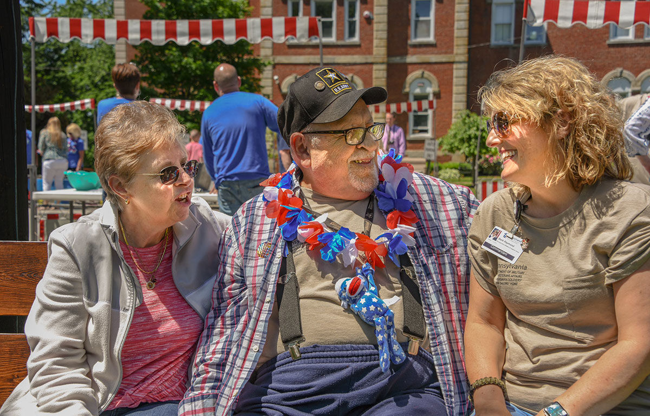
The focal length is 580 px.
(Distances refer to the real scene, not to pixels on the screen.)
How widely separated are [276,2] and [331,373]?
86.8 ft

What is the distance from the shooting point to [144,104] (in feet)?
8.08

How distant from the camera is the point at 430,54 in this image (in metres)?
26.6

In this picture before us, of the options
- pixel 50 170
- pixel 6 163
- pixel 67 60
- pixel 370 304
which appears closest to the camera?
pixel 370 304

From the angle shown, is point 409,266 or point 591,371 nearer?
point 591,371

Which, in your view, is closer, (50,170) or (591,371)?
(591,371)

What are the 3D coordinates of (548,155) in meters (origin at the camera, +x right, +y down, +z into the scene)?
(0.81, -0.19, 2.09)

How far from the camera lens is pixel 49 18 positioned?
885 cm

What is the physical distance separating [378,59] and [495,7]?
5939 mm

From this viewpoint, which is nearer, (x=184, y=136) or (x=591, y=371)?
(x=591, y=371)

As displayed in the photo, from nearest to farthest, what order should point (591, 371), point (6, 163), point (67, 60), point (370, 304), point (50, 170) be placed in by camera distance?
point (591, 371) → point (370, 304) → point (6, 163) → point (50, 170) → point (67, 60)

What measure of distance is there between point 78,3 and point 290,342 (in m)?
49.0

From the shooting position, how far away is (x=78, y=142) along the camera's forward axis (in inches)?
624

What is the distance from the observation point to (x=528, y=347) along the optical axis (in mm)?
2107

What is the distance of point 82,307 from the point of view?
2.25 meters

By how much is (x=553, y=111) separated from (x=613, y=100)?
0.24m

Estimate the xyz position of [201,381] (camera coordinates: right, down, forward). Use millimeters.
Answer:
(-499, 700, 2326)

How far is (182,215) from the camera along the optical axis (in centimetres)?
244

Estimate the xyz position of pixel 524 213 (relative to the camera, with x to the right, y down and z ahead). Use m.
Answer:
(0.77, 0.02, 2.21)

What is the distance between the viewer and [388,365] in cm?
222

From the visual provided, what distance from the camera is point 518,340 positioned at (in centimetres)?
216

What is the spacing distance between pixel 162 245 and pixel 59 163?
10.3 meters

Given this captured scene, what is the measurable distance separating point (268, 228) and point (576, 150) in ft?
4.24
